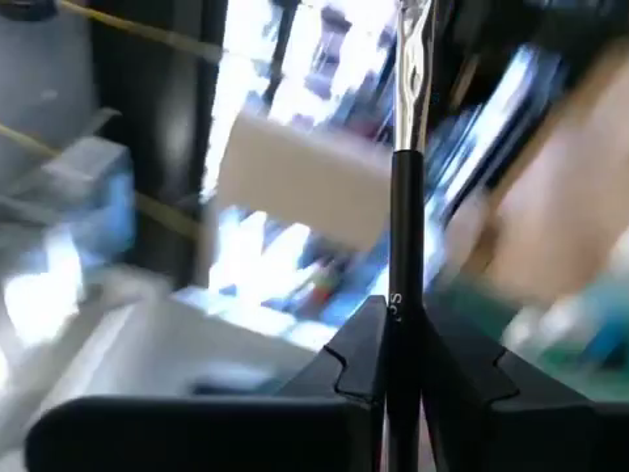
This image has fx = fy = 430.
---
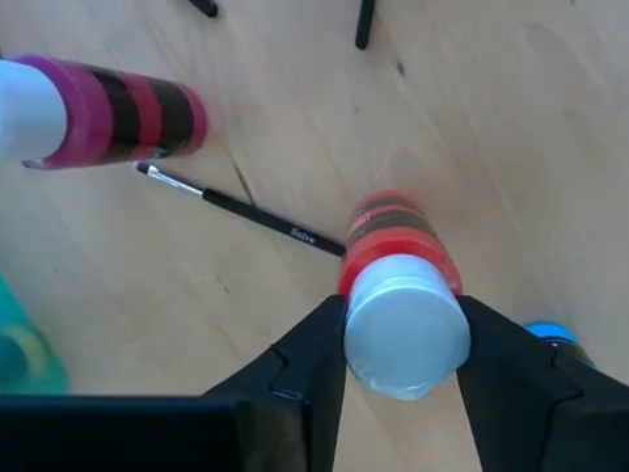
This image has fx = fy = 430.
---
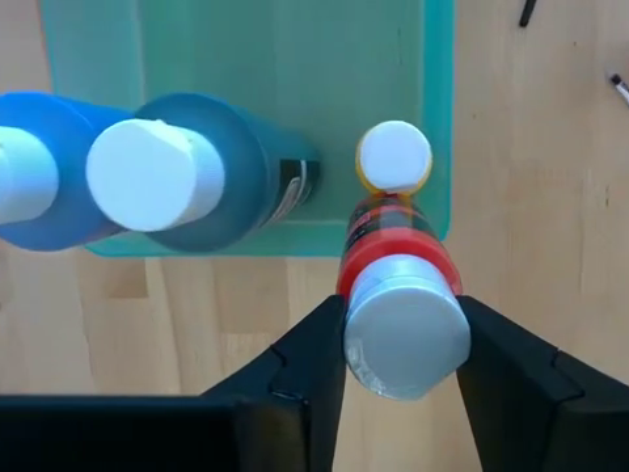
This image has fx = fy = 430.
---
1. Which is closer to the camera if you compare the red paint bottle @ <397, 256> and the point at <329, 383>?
the point at <329, 383>
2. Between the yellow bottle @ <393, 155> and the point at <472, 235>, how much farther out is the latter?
about 0.3 feet
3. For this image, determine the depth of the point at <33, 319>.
about 1.0 feet
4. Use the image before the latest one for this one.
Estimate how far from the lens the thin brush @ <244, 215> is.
about 0.7 feet
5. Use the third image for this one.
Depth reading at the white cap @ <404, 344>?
about 0.3 feet
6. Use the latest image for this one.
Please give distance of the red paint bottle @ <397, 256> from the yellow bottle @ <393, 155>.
about 0.2 feet
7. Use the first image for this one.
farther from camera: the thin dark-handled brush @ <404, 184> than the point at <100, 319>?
no
